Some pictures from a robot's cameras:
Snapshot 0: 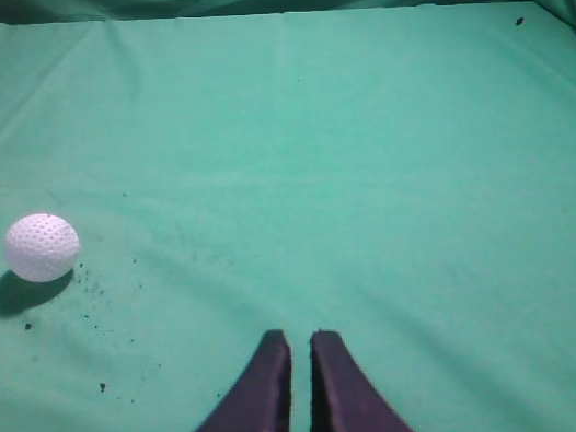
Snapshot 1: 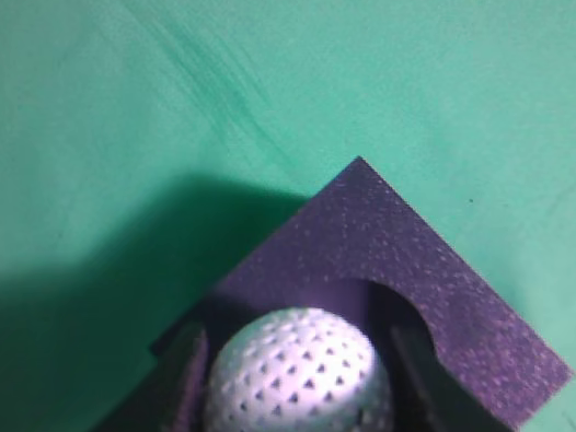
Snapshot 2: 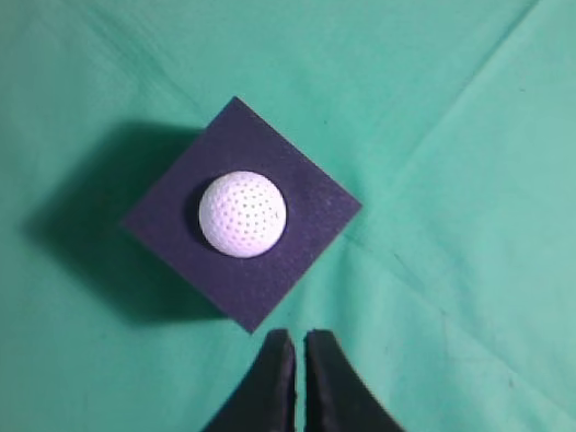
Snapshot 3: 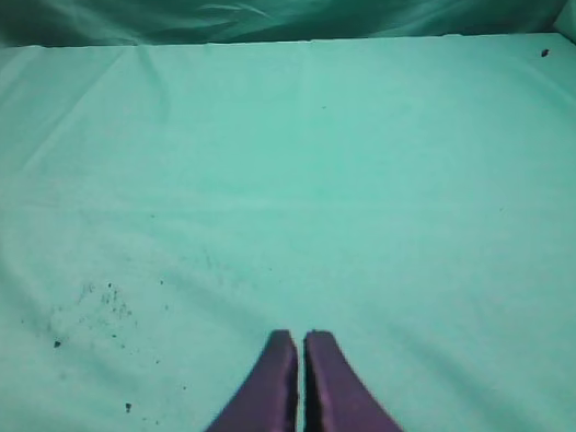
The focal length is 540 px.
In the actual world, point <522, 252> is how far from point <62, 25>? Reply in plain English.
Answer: Straight-line distance, point <522, 252> to point <62, 25>: 23.4 in.
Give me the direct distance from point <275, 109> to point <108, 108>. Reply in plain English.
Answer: As the crow flies, point <275, 109> to point <108, 108> is 6.6 in.
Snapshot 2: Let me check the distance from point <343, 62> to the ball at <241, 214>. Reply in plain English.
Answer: The distance separating point <343, 62> and the ball at <241, 214> is roughly 6.2 in.
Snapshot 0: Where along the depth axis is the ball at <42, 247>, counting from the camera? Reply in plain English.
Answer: Along the camera's viewing axis, the ball at <42, 247> is 11.7 in out.
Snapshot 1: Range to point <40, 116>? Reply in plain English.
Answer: Seen from the camera, point <40, 116> lies at a depth of 10.6 in.
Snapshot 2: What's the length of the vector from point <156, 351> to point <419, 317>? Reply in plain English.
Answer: The real-world distance between point <156, 351> and point <419, 317> is approximately 6.5 in.
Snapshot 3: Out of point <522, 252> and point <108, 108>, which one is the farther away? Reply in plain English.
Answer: Of point <522, 252> and point <108, 108>, the one with the larger depth is point <108, 108>.
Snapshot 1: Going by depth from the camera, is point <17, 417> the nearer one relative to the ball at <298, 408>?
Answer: no
